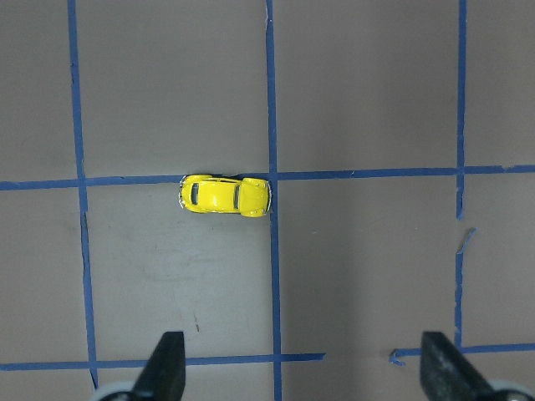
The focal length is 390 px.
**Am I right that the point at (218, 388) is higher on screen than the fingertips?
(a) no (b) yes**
a

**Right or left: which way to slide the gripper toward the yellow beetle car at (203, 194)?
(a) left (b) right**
a

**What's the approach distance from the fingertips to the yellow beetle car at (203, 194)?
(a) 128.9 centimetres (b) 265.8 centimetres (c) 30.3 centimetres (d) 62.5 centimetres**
c

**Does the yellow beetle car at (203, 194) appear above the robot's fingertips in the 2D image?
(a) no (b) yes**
b

